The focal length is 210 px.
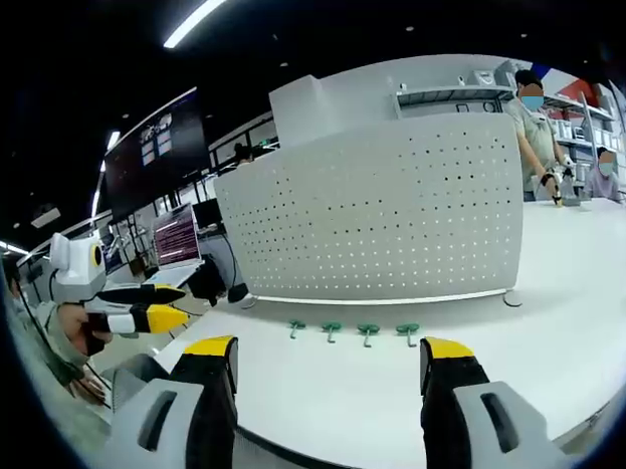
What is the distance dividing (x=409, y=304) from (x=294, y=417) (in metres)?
0.323

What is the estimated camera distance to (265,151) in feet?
12.359

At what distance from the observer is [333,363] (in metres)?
0.317

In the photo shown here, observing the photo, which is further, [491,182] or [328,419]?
[491,182]

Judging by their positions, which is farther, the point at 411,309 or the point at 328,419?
the point at 411,309

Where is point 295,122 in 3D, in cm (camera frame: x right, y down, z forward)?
(-25.5, -156.8, 266.8)

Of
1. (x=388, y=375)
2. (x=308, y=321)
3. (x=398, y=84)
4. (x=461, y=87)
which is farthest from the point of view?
(x=398, y=84)

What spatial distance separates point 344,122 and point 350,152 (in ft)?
8.686

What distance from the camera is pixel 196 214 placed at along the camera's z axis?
8.590 feet

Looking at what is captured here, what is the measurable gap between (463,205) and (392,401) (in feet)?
1.127

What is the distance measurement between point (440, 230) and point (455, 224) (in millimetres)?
32

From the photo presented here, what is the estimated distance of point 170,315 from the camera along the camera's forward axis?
0.178 m

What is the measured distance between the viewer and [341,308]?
46.8cm

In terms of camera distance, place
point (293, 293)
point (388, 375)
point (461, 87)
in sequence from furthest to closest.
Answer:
point (461, 87) > point (293, 293) > point (388, 375)

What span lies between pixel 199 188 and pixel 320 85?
396.8cm

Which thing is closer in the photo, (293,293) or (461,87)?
(293,293)

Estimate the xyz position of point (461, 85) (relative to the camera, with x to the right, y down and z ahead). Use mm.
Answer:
(1533, -1610, 1414)

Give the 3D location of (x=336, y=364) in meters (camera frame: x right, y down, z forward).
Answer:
(0.037, 0.221, 0.314)

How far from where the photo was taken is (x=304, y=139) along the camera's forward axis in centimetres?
270.2

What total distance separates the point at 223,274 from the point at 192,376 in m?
2.763

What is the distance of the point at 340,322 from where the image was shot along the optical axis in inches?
16.62

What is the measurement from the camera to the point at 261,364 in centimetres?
34.8

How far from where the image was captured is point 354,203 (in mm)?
398
